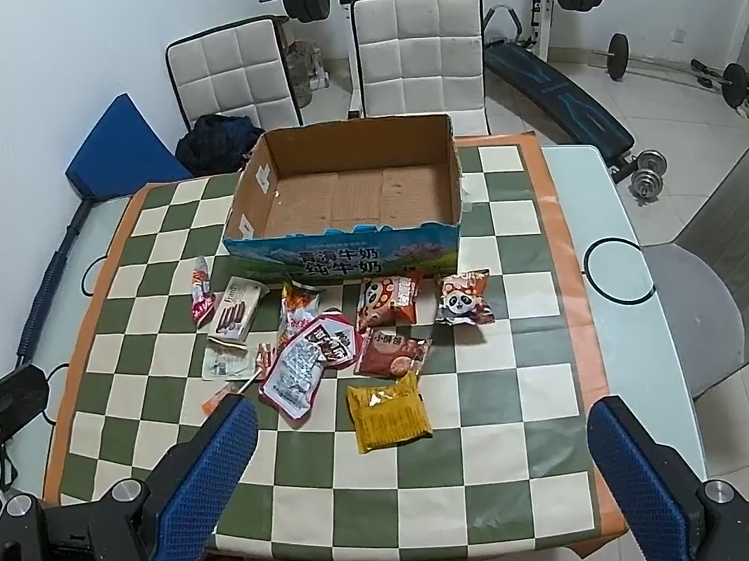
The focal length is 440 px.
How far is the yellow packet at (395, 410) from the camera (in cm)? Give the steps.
Real size ~ 9.2 cm
Edge pixels: (352, 422), (424, 402)
Apparent size = sqrt((424 - 352)**2 + (422 - 402)**2) = 75 px
Distance = focal length * real size / apparent size = 440 * 9.2 / 75 = 54.0 cm
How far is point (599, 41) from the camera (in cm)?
217.5
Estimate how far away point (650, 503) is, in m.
0.076
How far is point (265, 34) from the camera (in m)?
1.100
